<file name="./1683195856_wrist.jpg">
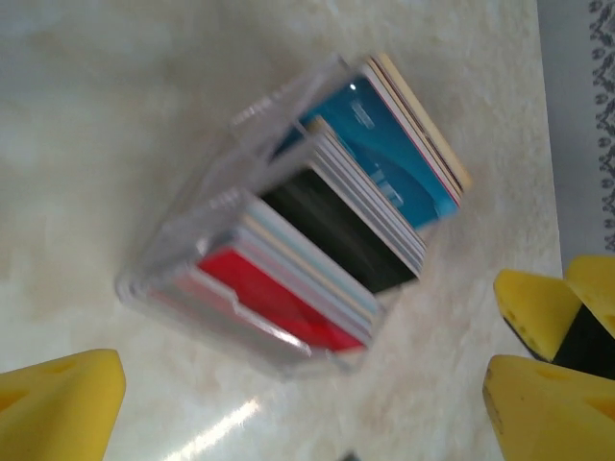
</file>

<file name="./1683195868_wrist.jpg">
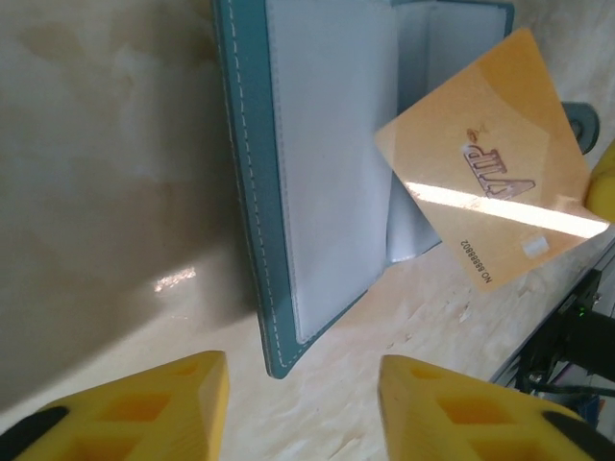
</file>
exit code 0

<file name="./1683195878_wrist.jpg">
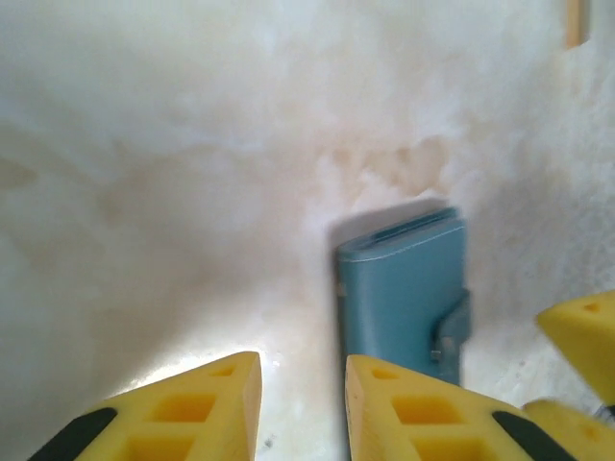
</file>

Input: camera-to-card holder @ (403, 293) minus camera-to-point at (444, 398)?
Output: 69 mm
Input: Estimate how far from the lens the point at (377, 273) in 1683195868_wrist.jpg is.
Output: 149 mm
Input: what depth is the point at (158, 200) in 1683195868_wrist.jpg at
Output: 97 mm
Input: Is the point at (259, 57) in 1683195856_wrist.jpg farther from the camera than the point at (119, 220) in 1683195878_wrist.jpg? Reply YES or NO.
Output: YES
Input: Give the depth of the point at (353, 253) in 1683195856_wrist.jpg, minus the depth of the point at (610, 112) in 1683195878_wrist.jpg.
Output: -196 mm
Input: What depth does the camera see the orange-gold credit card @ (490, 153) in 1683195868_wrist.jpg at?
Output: 128 mm
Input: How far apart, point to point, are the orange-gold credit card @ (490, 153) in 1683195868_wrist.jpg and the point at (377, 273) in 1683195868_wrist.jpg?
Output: 59 mm
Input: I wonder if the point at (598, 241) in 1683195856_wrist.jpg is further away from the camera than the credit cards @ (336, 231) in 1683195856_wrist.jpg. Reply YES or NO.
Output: YES
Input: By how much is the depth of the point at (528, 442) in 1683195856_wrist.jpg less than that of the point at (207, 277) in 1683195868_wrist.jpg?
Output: 34 mm
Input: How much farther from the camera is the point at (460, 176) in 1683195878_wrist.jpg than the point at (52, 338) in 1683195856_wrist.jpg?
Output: 48 mm
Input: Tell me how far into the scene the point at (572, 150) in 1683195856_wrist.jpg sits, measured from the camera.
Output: 549 mm
